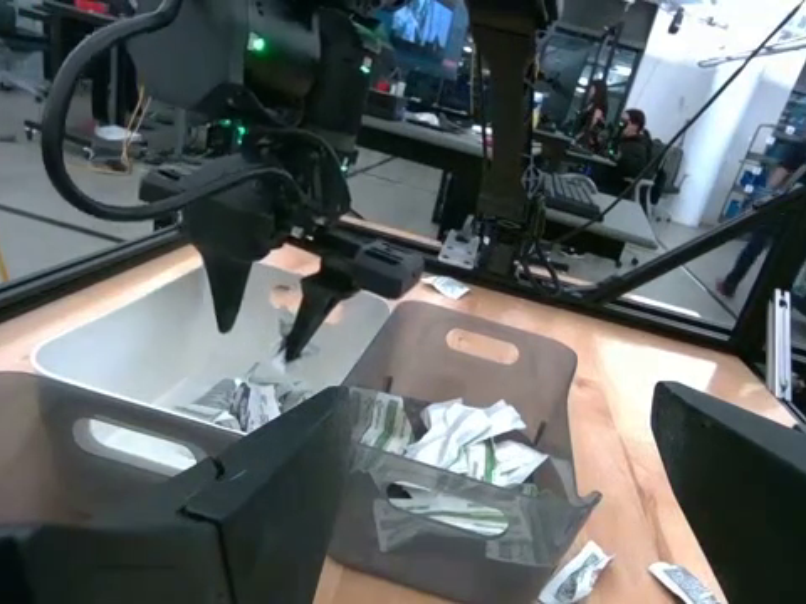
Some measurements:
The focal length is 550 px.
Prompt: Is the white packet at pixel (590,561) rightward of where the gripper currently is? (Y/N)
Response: Y

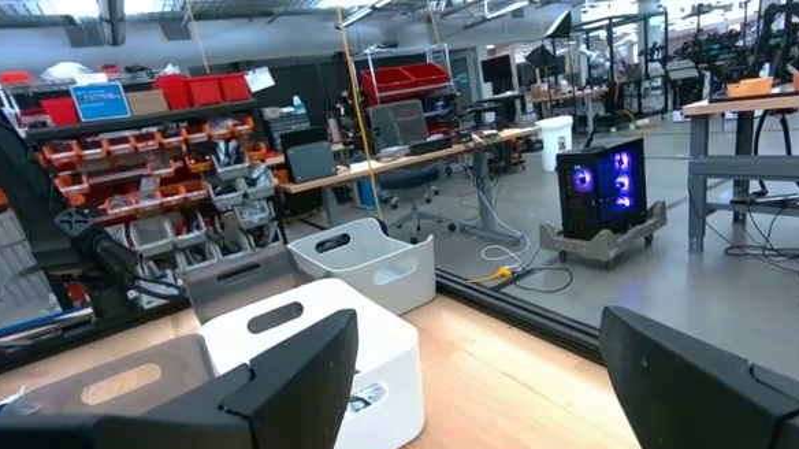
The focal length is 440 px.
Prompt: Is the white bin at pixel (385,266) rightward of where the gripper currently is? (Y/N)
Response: N

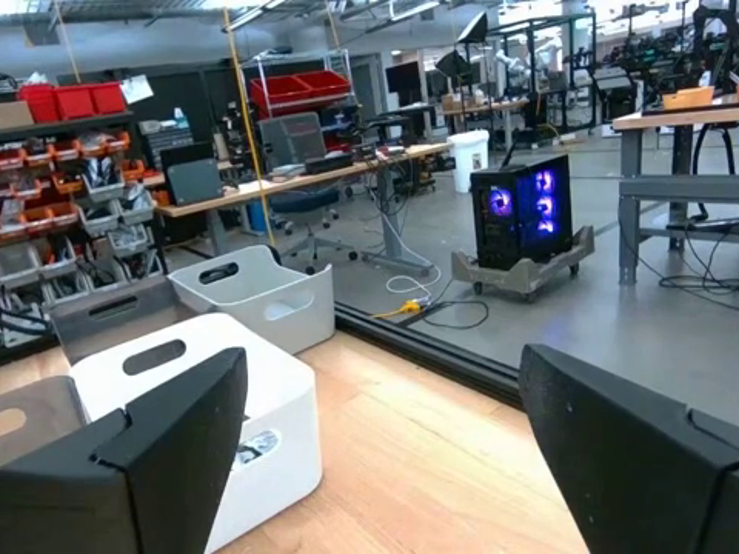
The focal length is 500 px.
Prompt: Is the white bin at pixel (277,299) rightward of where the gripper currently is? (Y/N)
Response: N

